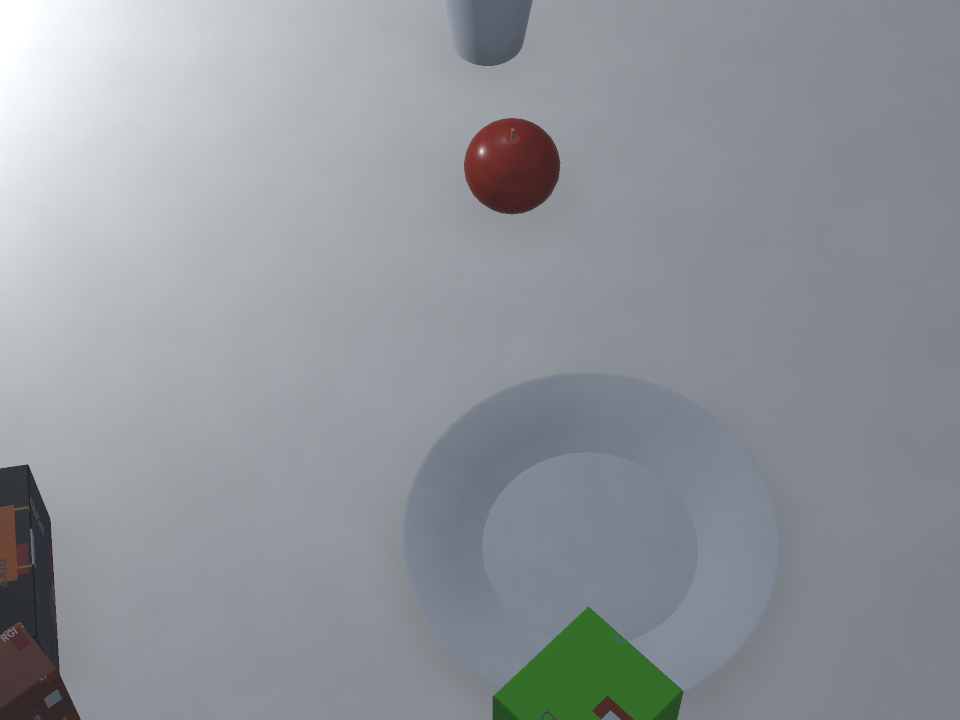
Work out how far the point at (567, 441) is from the camera's viewpoint. Tell me briefly.

1.37 metres or so.

From where this photo was taken, how far away is the point at (421, 490)? Tell me briefly.

Maybe 1.33 metres.

Find which of the point at (659, 617) and the point at (161, 76) lies farther from the camera. Tell me briefly.

The point at (161, 76), by depth.

From where this photo was taken, how far away is the point at (154, 486)? Tell me briefly.

It's 1.36 metres away.

Camera-to-point at (409, 577) range? Tell me briefly.

The camera is 1.30 metres from the point at (409, 577).

